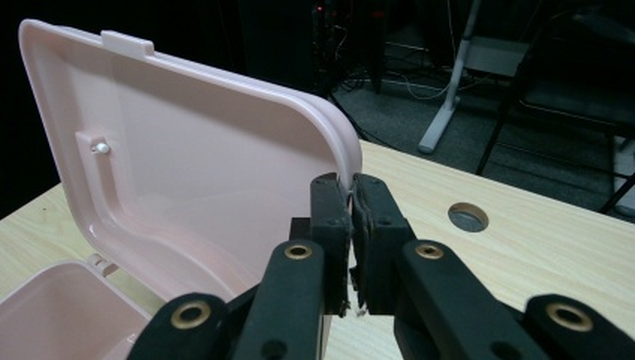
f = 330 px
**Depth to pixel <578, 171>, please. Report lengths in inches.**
54.5 in.

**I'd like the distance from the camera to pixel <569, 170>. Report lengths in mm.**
1395 mm.

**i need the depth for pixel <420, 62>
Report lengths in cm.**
212.5 cm.

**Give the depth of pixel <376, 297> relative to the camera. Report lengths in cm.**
7.8 cm.

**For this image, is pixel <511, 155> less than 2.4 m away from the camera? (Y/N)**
Y.

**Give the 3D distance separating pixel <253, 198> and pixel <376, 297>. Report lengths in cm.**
10.3 cm.

